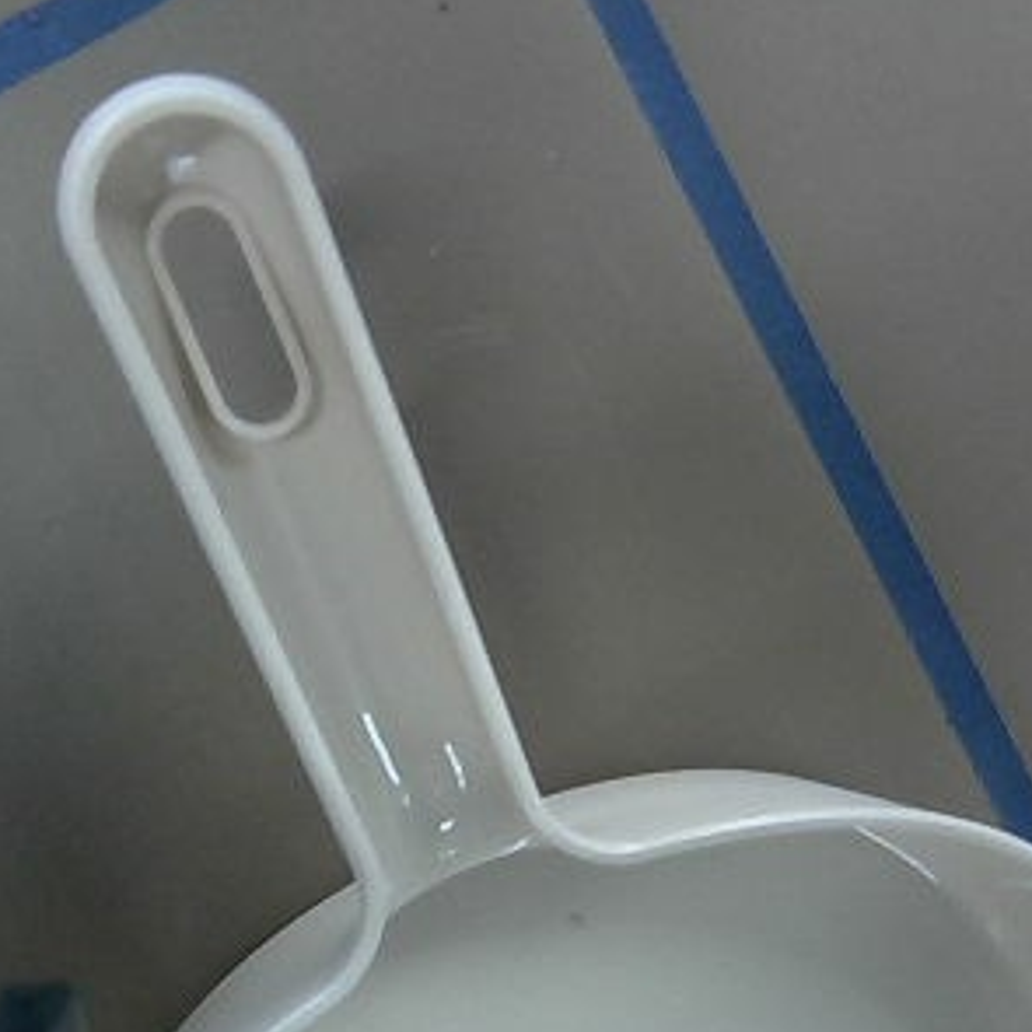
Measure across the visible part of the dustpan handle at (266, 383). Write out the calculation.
True size: about 15.5 cm
Opposite edges: (132, 87), (483, 858)
Size in the image = sqrt((483 - 132)^2 + (858 - 87)^2) = 847 px
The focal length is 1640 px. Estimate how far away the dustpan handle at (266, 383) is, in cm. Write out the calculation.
Depth = focal length * true size / size in the image = 1640 * 15.5 / 847 = 30.0 cm
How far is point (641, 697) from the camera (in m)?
0.316
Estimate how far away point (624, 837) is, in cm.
30.4
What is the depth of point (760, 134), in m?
0.305
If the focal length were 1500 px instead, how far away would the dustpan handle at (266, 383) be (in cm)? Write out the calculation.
Depth = focal length * true size / size in the image = 1500 * 15.5 / 847 = 27.4 cm
